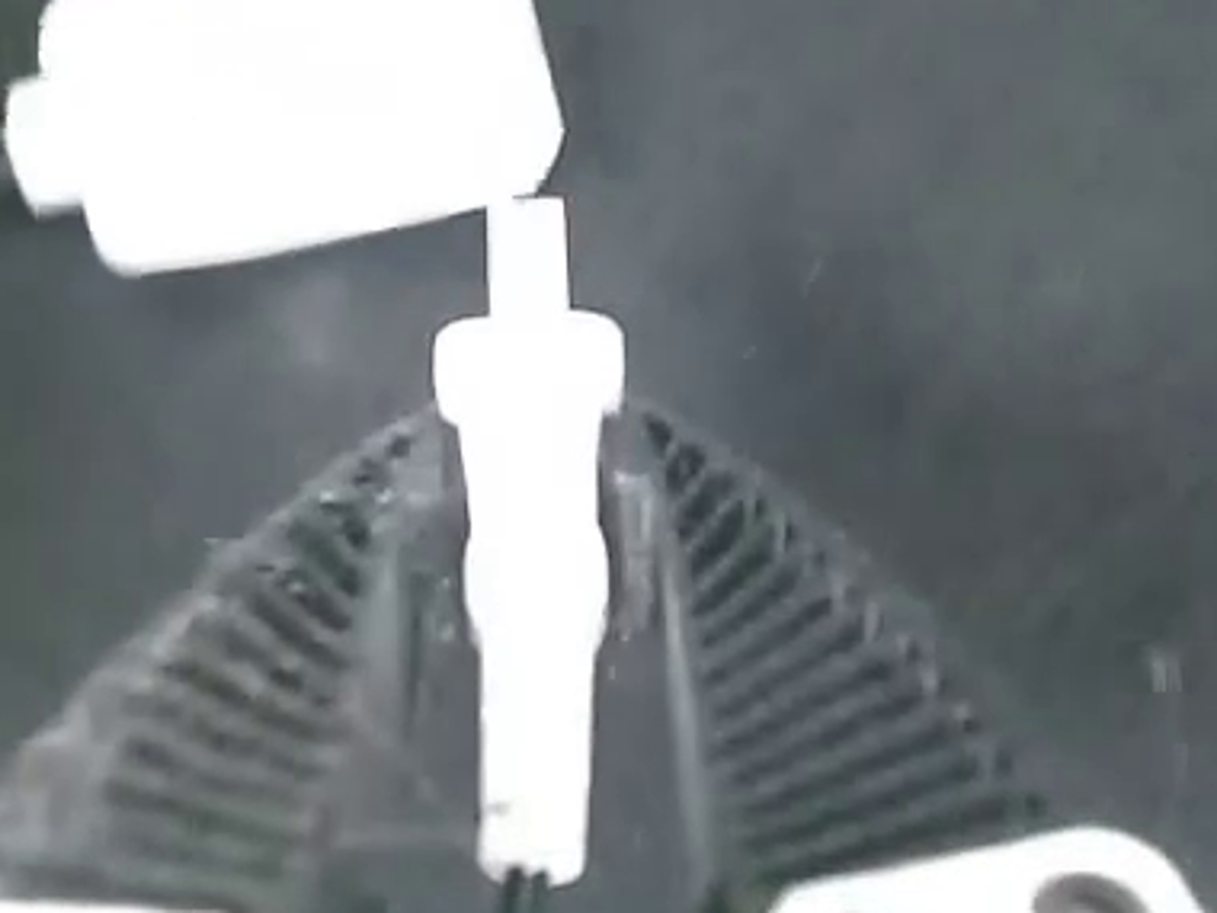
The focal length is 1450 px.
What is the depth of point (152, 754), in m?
0.087
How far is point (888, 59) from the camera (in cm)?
16.6
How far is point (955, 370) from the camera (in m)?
0.173
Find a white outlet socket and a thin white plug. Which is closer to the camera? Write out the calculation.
White outlet socket: pixel (293, 94), depth ~ 14.6 cm
Thin white plug: pixel (526, 587), depth ~ 11.9 cm
Comparison: 11.9 < 14.6
Closer: thin white plug
